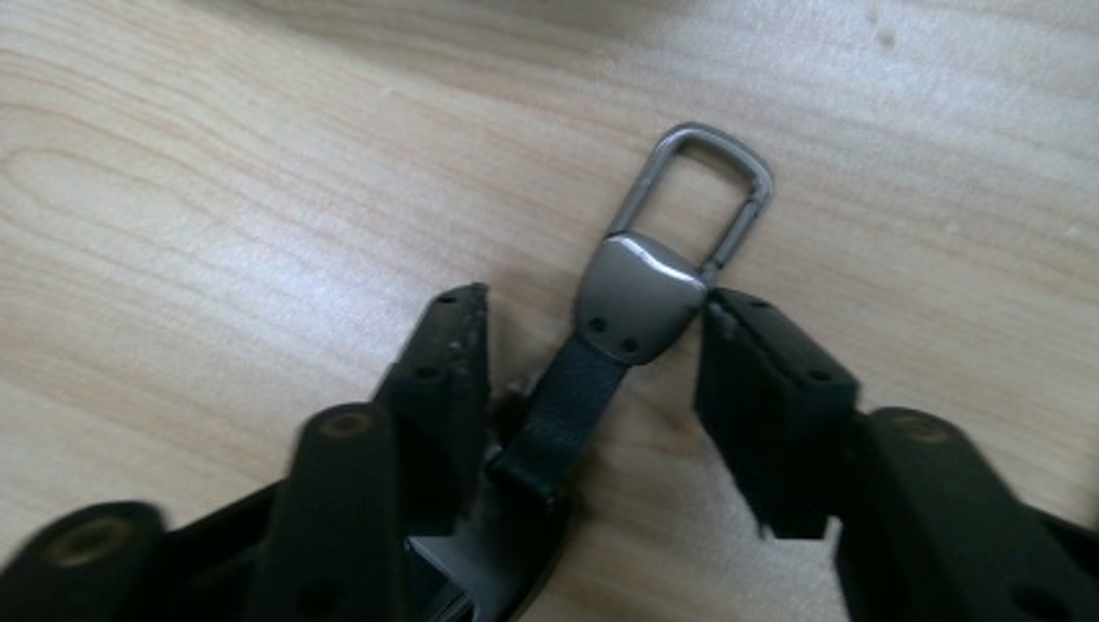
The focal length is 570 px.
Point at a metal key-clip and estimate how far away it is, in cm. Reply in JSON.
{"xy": [644, 288], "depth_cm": 8.7}
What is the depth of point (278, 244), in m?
0.11
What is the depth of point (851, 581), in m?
0.07
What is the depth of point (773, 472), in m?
0.07
